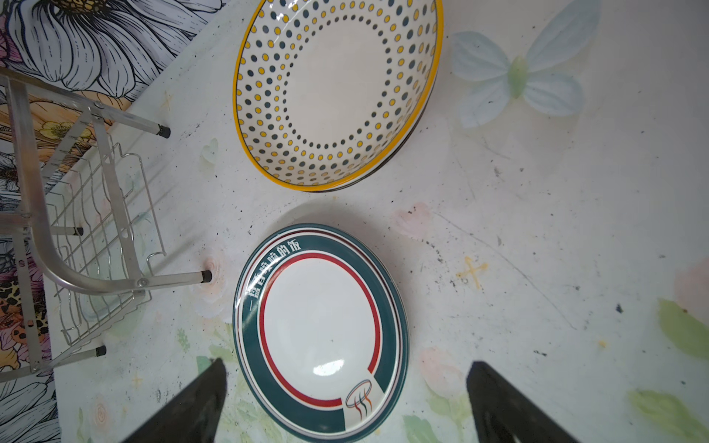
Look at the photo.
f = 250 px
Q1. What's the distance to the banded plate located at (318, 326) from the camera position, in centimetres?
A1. Looks like 26.4 centimetres.

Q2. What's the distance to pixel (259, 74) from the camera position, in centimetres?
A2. Looks like 26.7 centimetres.

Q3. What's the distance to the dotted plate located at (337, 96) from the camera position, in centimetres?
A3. Looks like 24.0 centimetres.

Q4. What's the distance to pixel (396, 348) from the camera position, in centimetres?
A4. Looks like 21.1 centimetres.

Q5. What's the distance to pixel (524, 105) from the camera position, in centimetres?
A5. Looks like 20.3 centimetres.

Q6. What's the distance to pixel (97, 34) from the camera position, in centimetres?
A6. Looks like 34.0 centimetres.

